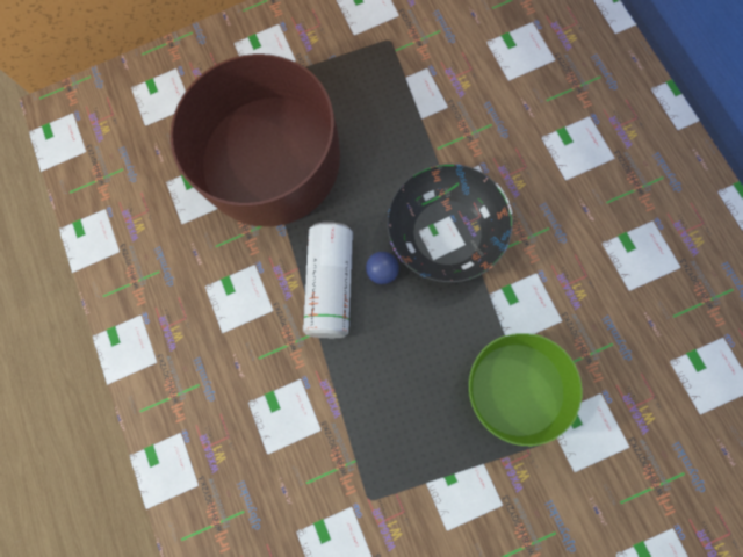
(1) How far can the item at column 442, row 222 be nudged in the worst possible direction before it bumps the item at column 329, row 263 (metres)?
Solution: 0.047
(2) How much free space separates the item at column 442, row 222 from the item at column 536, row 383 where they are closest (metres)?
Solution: 0.075
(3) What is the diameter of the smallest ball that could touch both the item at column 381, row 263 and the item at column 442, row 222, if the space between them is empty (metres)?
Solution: 0.009
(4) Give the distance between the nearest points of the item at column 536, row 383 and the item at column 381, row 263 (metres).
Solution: 0.137
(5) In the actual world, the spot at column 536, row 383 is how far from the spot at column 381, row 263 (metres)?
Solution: 0.230
